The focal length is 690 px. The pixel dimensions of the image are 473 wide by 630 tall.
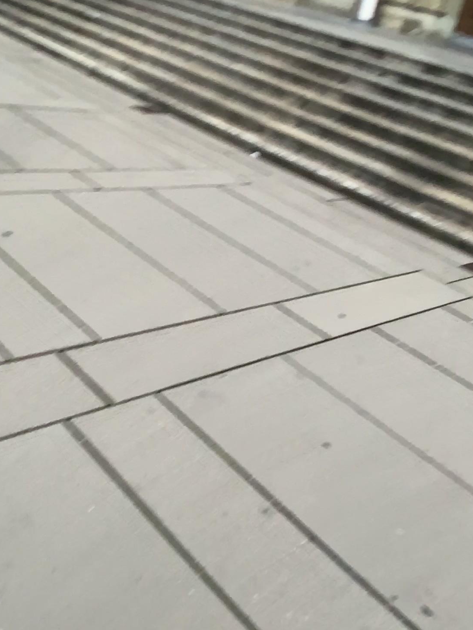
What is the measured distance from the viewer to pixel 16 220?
12.9 ft

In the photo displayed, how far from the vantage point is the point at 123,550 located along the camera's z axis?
1.97m

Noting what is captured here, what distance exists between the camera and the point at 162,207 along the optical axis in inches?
185

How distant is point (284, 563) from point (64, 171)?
3563 millimetres

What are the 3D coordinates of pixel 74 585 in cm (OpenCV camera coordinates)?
(-42, 70, 182)

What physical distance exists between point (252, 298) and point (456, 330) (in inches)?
48.1

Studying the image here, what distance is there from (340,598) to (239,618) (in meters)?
0.32

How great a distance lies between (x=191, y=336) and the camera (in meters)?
3.18

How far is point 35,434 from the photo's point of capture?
7.58 feet

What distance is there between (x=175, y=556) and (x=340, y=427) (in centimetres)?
103

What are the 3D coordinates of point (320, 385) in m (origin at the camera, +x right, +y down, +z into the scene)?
(0.37, 0.31, 3.06)

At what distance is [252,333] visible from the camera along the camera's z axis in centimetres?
336

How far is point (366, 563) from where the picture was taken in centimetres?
216

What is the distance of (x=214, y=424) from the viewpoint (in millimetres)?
2612

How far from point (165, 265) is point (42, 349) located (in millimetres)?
1233

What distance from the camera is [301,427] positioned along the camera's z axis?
2.73 metres

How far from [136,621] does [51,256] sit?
225 cm

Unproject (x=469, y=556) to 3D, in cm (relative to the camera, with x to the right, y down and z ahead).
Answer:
(76, 78, 230)
